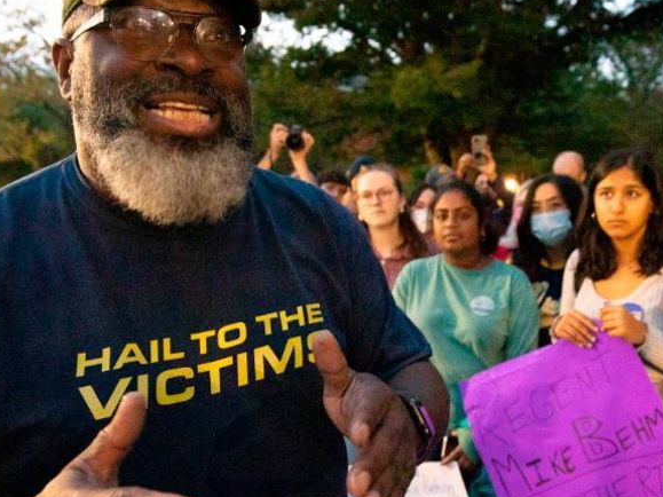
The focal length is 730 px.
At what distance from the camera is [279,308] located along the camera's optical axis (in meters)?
1.53

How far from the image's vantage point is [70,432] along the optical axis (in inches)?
50.8

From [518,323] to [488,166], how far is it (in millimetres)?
5129

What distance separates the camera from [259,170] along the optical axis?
1.92m

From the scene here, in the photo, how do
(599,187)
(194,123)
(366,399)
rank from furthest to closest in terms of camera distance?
(599,187) > (194,123) > (366,399)

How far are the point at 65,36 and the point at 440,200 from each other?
2367 millimetres

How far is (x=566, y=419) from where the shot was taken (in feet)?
9.16

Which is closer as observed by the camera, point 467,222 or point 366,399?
point 366,399

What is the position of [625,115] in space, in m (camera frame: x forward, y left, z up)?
(24.72, -10.13, 4.59)

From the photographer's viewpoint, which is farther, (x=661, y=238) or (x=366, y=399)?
(x=661, y=238)

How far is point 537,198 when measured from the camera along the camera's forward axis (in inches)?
188

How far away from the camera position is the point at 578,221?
11.4 feet

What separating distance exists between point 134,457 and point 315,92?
16.9 m

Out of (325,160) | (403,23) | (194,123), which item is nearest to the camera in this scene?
(194,123)

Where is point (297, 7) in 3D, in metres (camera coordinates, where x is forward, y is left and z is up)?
(17.17, 0.76, 5.53)

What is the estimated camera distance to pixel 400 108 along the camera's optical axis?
54.0 feet

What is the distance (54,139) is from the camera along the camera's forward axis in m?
34.0

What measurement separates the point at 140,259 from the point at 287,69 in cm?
1638

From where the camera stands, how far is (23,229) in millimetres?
1445

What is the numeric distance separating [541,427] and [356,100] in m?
15.5

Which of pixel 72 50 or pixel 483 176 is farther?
pixel 483 176

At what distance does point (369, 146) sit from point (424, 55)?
9.47 feet

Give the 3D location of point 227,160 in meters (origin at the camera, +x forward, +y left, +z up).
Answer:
(1.58, 0.22, 0.18)
